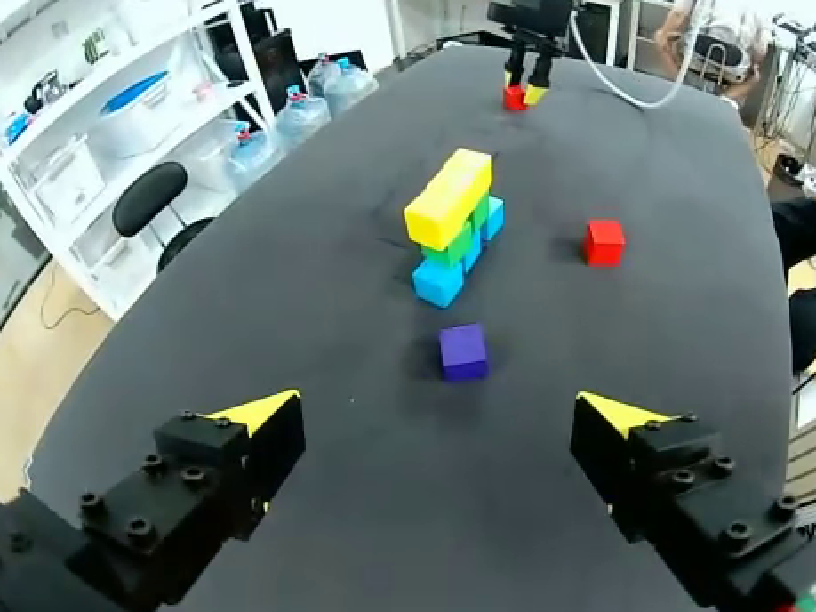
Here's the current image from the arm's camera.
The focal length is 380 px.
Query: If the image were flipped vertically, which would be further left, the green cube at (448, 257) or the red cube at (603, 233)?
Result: the green cube
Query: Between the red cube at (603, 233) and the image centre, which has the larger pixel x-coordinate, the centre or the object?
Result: the object
